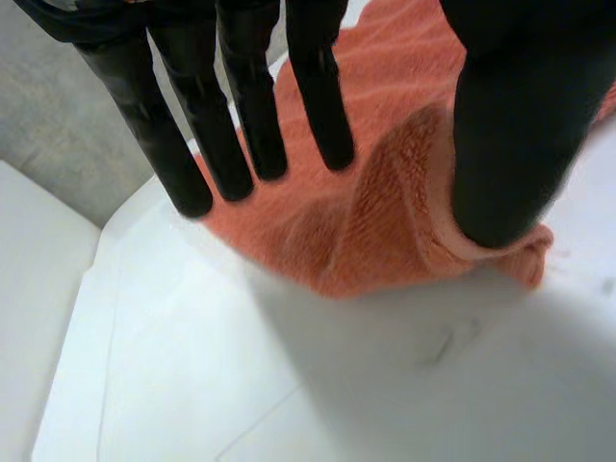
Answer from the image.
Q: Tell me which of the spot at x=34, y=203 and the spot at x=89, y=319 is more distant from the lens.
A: the spot at x=34, y=203
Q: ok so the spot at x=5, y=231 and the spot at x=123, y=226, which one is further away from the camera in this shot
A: The spot at x=123, y=226 is more distant.
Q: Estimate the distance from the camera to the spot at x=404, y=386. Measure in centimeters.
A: Maybe 14.6 centimeters.
